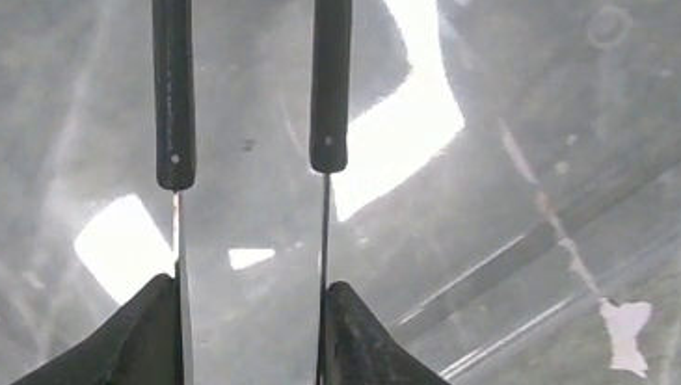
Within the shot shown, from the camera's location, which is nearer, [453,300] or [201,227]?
[201,227]

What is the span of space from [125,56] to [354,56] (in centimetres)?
5.7

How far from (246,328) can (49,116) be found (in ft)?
0.29

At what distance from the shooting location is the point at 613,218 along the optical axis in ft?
0.79

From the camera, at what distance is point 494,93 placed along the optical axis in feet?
0.70

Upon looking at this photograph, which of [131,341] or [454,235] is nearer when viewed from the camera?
[131,341]

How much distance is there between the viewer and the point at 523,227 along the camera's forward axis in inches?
9.36

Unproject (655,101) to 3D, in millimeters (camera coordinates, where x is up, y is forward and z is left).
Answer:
(24, 221, -84)

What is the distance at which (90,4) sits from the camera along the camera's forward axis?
190 millimetres

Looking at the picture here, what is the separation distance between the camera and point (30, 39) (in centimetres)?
19.2

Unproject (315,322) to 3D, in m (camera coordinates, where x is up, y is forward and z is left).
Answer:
(-0.040, 0.248, 0.008)

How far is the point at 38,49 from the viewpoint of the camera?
0.636 ft

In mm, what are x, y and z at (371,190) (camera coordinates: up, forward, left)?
(1, 225, -8)

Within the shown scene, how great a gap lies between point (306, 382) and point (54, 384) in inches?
6.91

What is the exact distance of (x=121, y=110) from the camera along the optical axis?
0.671 feet

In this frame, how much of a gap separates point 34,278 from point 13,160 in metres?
0.04

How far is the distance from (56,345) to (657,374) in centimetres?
19.7

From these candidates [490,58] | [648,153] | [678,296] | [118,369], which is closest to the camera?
[118,369]

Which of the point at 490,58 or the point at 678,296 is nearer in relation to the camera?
the point at 490,58

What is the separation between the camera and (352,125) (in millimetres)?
214

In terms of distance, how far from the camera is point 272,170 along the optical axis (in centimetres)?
21.9

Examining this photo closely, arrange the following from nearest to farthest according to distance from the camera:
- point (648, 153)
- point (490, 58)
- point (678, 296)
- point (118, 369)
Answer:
point (118, 369) → point (490, 58) → point (648, 153) → point (678, 296)

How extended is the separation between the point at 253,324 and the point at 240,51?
8.8 cm
